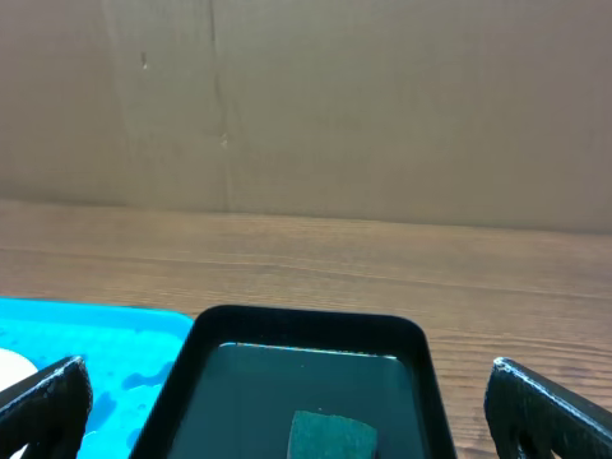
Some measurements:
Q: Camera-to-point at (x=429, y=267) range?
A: Roughly 50.5 cm from the viewpoint.
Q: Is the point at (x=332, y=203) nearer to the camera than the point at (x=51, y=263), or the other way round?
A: I'd say the point at (x=51, y=263).
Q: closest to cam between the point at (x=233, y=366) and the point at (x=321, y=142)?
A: The nearer one is the point at (x=233, y=366).
